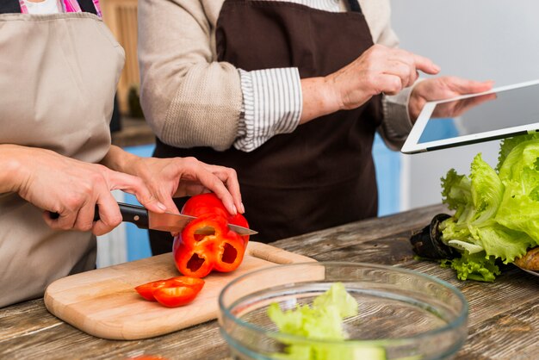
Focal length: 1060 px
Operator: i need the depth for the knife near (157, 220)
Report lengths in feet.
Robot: approximately 4ft
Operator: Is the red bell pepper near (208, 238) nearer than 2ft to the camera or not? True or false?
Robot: false
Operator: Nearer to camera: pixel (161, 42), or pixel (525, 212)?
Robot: pixel (525, 212)
